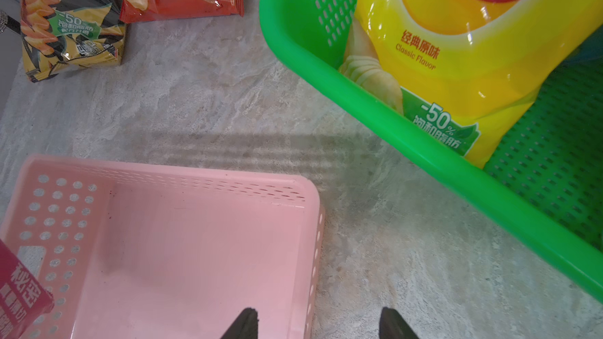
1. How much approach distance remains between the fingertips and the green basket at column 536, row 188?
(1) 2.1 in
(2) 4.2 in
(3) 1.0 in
(2) 4.2 in
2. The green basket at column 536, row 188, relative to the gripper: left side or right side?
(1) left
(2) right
(2) right
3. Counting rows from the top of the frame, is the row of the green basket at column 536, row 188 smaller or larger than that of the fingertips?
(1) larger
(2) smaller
(2) smaller
